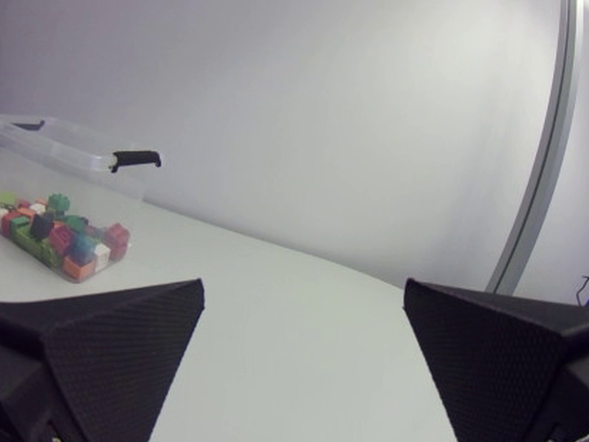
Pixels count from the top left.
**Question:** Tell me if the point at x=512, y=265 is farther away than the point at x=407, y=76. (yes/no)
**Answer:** No.

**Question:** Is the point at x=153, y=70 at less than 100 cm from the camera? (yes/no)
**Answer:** Yes.

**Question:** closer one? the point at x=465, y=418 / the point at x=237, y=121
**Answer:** The point at x=465, y=418.

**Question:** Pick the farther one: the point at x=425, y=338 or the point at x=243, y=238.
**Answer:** The point at x=243, y=238.

